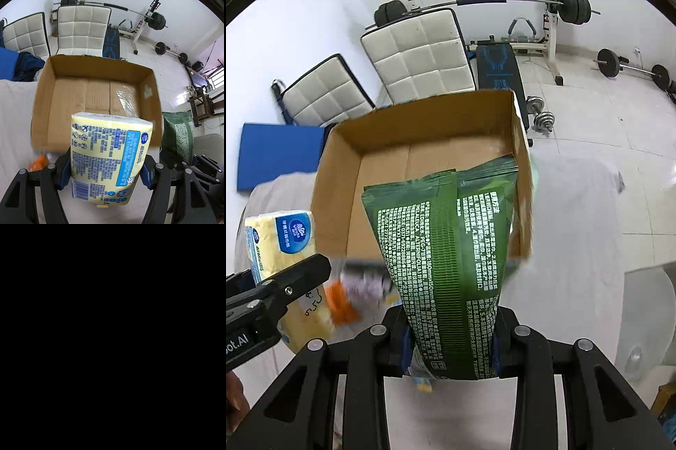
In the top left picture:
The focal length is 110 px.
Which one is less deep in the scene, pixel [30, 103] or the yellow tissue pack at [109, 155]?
the yellow tissue pack at [109, 155]
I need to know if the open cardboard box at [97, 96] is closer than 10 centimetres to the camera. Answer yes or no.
no
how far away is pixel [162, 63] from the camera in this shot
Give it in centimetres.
167.0 centimetres
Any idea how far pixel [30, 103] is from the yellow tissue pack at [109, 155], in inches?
12.7 inches
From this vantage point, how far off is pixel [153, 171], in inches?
2.8 inches
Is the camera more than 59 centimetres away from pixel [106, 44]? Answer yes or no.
yes
